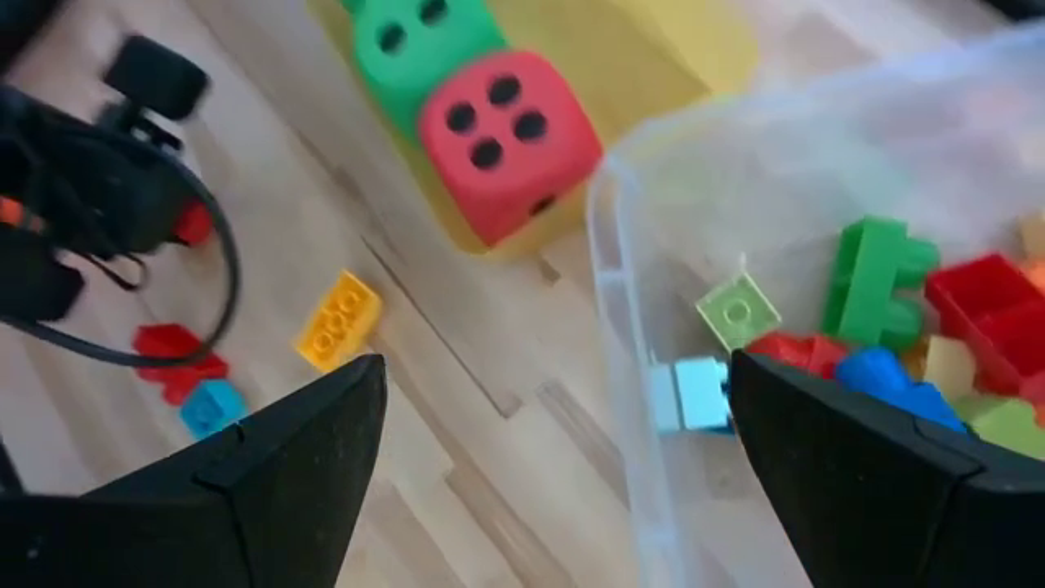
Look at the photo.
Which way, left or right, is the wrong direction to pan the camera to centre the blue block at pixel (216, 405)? right
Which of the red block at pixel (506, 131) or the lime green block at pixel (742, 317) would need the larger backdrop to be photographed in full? the red block
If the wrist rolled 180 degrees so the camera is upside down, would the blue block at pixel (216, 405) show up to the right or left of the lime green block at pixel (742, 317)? right
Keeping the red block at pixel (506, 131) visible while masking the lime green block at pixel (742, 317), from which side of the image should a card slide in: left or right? right
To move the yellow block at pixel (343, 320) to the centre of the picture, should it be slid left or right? right
